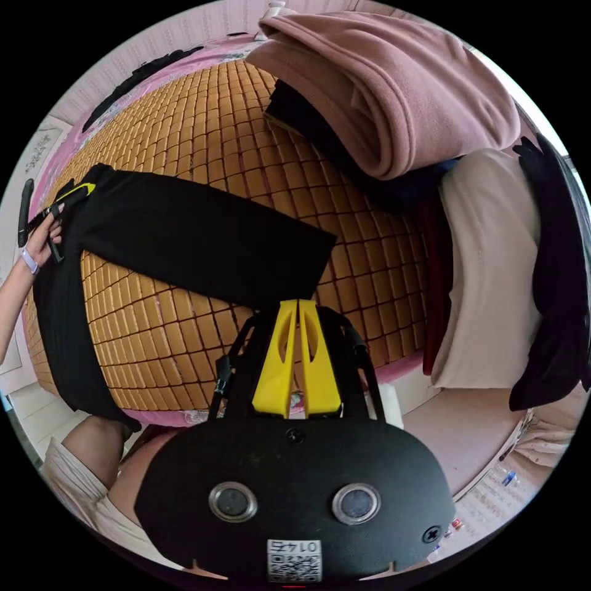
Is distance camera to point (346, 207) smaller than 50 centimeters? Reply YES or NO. YES
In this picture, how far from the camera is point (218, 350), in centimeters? 20.2
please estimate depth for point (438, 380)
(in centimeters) 12.5
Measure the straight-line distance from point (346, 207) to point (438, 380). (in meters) 0.232
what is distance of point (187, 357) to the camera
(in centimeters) 19.9
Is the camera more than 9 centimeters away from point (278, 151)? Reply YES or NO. YES
